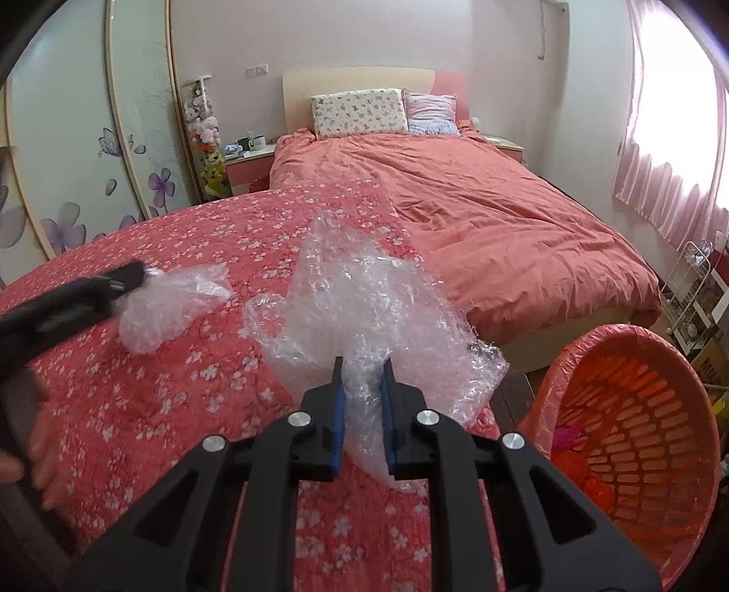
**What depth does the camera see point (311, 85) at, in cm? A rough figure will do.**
160 centimetres

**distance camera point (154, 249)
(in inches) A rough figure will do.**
11 inches

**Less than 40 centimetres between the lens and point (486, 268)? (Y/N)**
N

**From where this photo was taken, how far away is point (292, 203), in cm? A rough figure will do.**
33 centimetres

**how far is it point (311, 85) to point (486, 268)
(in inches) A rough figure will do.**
76 inches

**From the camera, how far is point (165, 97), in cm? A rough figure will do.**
126 centimetres

